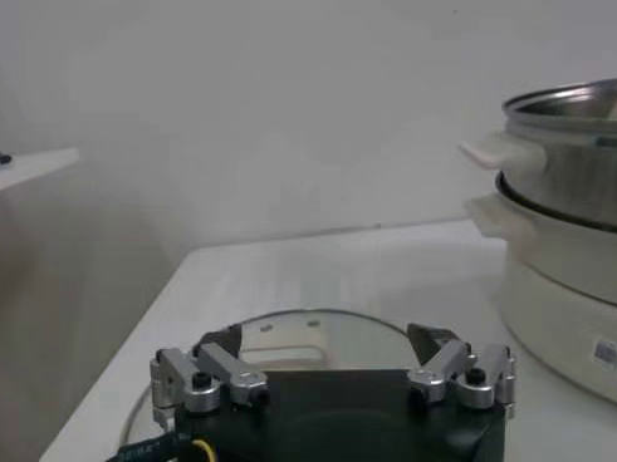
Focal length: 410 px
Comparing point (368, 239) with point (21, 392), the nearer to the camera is point (368, 239).
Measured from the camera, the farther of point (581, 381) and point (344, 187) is point (344, 187).
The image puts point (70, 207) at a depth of 73.1 centimetres.
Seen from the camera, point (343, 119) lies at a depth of 66.5 centimetres.
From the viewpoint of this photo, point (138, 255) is 76.0 centimetres away.
